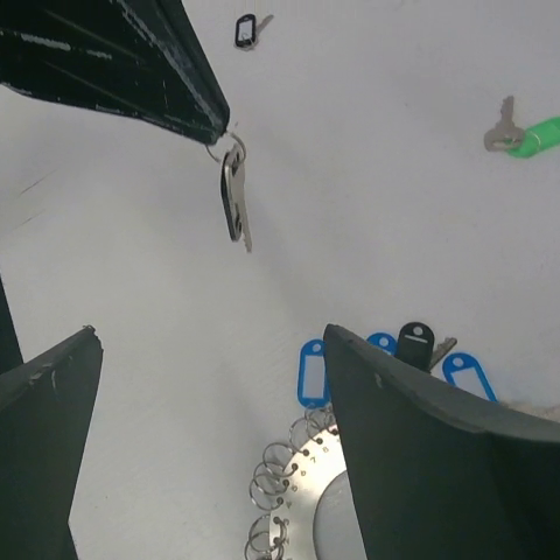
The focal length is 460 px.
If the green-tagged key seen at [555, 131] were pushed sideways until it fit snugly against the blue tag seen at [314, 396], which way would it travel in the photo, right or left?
left
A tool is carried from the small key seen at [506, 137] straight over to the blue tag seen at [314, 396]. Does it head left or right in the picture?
left
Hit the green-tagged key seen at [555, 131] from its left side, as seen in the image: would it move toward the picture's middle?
no
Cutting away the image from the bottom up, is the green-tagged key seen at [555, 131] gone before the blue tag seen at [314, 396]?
no
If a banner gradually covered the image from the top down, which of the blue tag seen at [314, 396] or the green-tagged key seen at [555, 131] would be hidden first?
the green-tagged key
